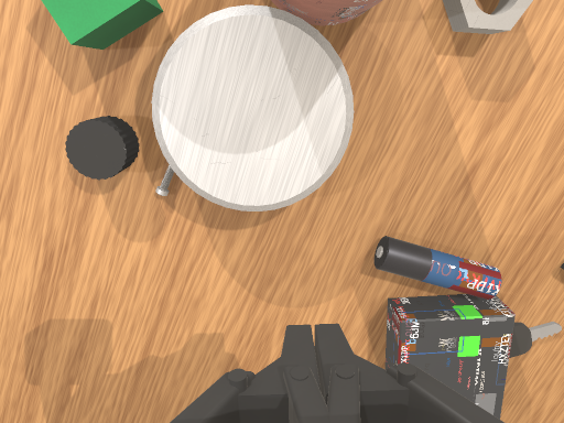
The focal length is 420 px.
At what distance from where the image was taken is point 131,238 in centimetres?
22.4

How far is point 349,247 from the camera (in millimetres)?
230

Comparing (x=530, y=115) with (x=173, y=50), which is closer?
(x=173, y=50)

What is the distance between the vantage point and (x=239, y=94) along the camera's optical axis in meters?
0.170

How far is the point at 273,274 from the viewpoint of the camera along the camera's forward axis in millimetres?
234

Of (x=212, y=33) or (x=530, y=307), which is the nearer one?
(x=212, y=33)

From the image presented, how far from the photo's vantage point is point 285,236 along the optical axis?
227mm

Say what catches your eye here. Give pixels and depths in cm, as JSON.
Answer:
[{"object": "cap", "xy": [101, 147], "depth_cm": 18.9}, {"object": "key", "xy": [530, 335], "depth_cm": 24.8}, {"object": "can", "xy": [252, 108], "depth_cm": 17.2}, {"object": "battery", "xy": [437, 268], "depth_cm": 21.6}, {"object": "box", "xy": [454, 343], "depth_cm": 22.2}, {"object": "bolt", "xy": [165, 182], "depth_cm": 21.1}]

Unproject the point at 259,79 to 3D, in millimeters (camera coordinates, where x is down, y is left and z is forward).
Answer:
(-53, 9, 168)

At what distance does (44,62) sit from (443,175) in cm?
20.4

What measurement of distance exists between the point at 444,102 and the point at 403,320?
11.2 cm

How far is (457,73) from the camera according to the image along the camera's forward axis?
204 mm

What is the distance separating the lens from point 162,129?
0.173 m

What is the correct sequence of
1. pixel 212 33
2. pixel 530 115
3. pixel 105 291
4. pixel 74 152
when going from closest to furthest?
pixel 212 33
pixel 74 152
pixel 530 115
pixel 105 291

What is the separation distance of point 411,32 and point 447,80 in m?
0.030

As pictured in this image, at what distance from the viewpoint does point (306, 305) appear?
0.240 meters

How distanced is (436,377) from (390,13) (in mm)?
189

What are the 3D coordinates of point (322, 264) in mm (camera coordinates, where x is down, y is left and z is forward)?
(30, -22, 233)
